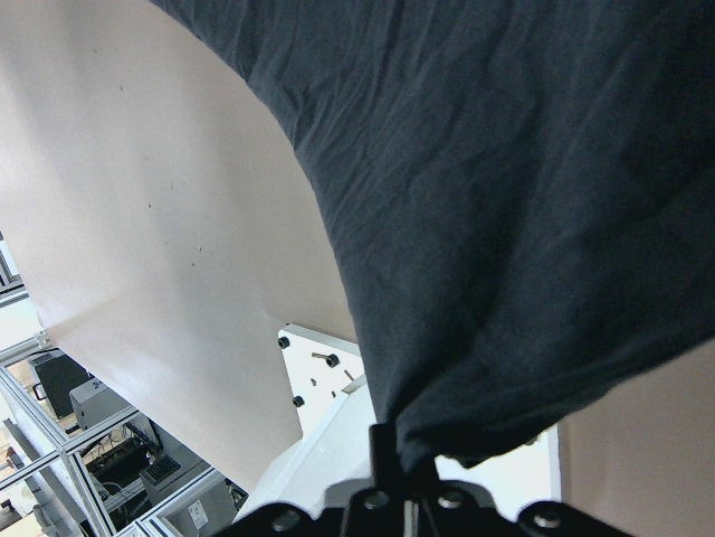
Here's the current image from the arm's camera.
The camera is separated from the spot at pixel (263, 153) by 14.4 inches.
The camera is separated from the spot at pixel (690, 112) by 6.1 inches.
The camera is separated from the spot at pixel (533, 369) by 6.5 inches.
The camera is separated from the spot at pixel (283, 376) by 18.4 inches.
